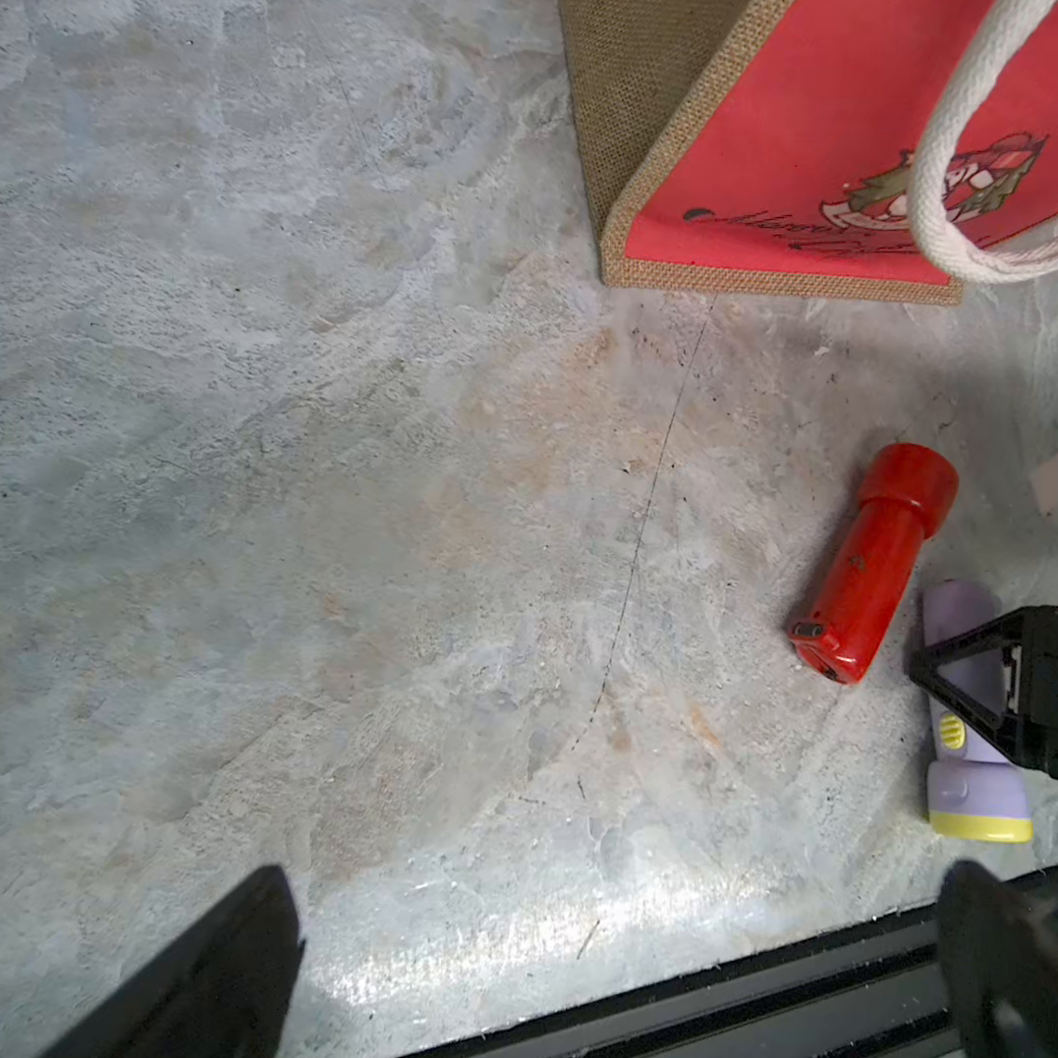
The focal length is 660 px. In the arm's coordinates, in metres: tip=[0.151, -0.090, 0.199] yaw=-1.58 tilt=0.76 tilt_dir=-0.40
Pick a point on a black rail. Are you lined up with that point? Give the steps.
Black rail: pixel (705, 1022)
Spot straight below the gripper: (452, 745)
Offset right in the picture ≈ 0.116 m
Offset up in the picture ≈ -0.114 m
Picture right, in the arm's axes = (cos(yaw), sin(yaw)) = (cos(-1.58), sin(-1.58)) = (-0.009, -1.000)
Picture up, in the arm's axes = (-sin(yaw), cos(yaw)) = (1.000, -0.009)
Move = offset right × picture right + offset up × picture up = 0.116 × (-0.009, -1.000) + (-0.114) × (1.000, -0.009) = (-0.115, -0.115) m
New position = tip + move = (0.151, -0.090) + (-0.115, -0.115) = (0.036, -0.205) m
Length of the move = √((-0.115)² + (-0.115)²) = 0.163 m
Lined up (within 0.02 m)? 0.163 ≥ 0.02, so no
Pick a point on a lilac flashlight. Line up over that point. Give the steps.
Lilac flashlight: pixel (971, 797)
Spot straight below the gripper: (452, 745)
Offset right in the picture ≈ 0.245 m
Offset up in the picture ≈ -0.029 m
Picture right, in the arm's axes = (cos(yaw), sin(yaw)) = (cos(-1.58), sin(-1.58)) = (-0.009, -1.000)
Picture up, in the arm's axes = (-sin(yaw), cos(yaw)) = (1.000, -0.009)
Move = offset right × picture right + offset up × picture up = 0.245 × (-0.009, -1.000) + (-0.029) × (1.000, -0.009) = (-0.031, -0.245) m
New position = tip + move = (0.151, -0.090) + (-0.031, -0.245) = (0.120, -0.335) m
Length of the move = √((-0.031)² + (-0.245)²) = 0.247 m
Lined up before moving (within 0.02 m)? 0.247 ≥ 0.02, so no
